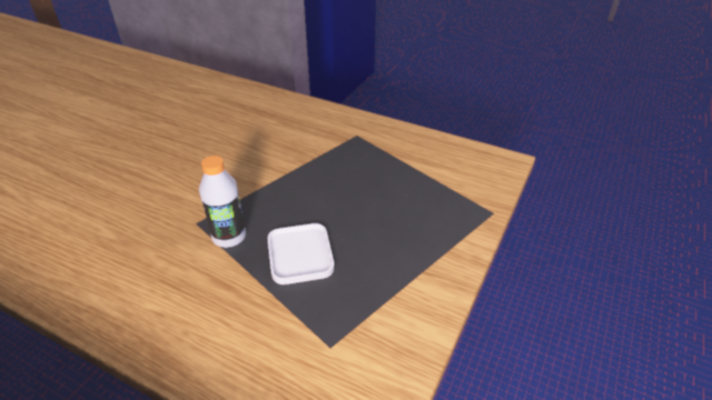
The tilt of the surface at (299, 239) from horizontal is 0 degrees.
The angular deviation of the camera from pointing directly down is 49 degrees.
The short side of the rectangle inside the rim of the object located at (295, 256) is 9 centimetres.
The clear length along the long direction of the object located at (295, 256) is 10 centimetres.
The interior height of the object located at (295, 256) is 1 centimetre.
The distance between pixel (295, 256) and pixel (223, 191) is 15 centimetres.
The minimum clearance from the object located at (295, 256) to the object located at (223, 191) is 4 centimetres.
